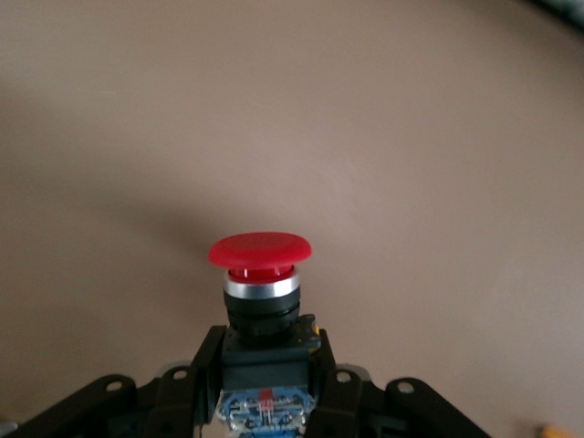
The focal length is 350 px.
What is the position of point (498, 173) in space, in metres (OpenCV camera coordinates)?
(0.218, -0.050, 0.374)

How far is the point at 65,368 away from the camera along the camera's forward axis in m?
0.344

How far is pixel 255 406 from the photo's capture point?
5.09 inches

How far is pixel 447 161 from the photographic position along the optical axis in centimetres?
36.8

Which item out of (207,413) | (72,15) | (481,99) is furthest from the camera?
(481,99)

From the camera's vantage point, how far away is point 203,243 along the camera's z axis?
0.349m

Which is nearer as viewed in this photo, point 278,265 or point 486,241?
point 278,265

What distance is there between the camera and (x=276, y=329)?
13.1 centimetres

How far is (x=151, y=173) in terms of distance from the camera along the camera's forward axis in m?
0.339

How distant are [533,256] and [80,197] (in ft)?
1.554

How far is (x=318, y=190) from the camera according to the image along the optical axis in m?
0.356

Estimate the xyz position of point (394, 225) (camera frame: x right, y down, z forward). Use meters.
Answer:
(0.104, 0.006, 0.367)

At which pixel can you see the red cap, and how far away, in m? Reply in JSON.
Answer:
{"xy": [260, 251], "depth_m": 0.128}

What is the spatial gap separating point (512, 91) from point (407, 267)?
217mm

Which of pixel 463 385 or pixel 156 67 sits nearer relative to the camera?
pixel 156 67

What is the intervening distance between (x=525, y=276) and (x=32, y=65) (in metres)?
0.540

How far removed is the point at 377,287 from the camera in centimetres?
37.0

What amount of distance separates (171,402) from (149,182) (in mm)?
273
